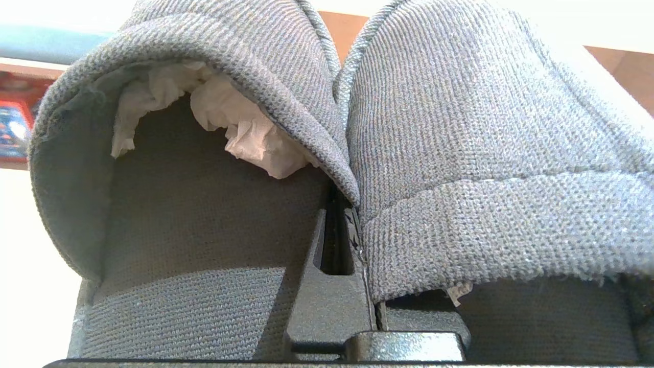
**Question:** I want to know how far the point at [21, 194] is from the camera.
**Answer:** Around 89.3 cm.

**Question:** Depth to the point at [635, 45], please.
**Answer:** Around 63.3 cm.

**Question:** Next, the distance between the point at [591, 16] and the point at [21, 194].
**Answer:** Around 140.3 cm.

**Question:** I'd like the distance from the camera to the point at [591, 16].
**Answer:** Around 61.6 cm.

